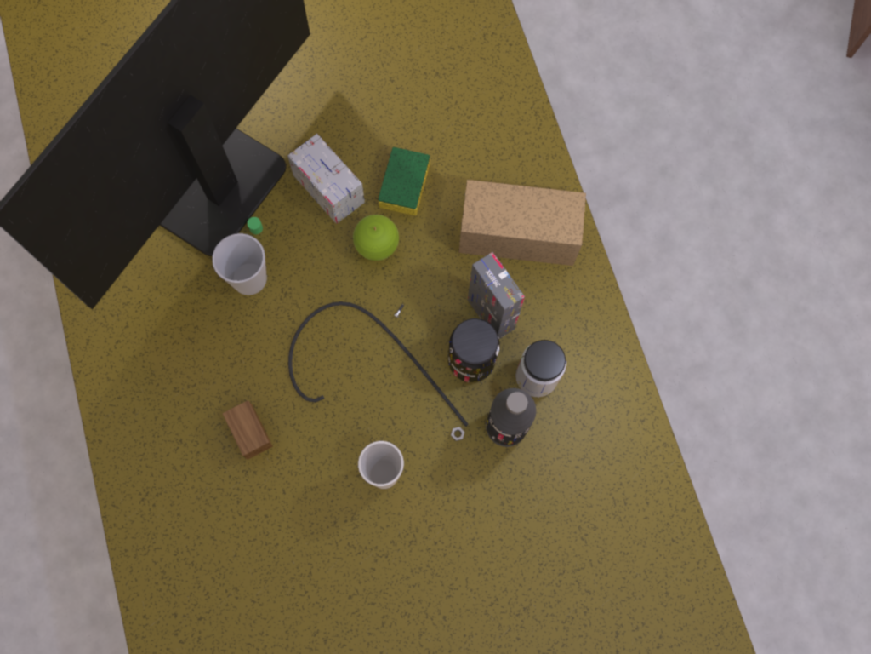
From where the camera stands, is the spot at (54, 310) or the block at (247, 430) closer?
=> the block at (247, 430)
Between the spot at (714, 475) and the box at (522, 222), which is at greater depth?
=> the spot at (714, 475)
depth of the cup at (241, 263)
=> around 1.64 metres
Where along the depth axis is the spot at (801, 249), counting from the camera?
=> around 2.37 metres
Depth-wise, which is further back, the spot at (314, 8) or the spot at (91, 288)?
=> the spot at (314, 8)
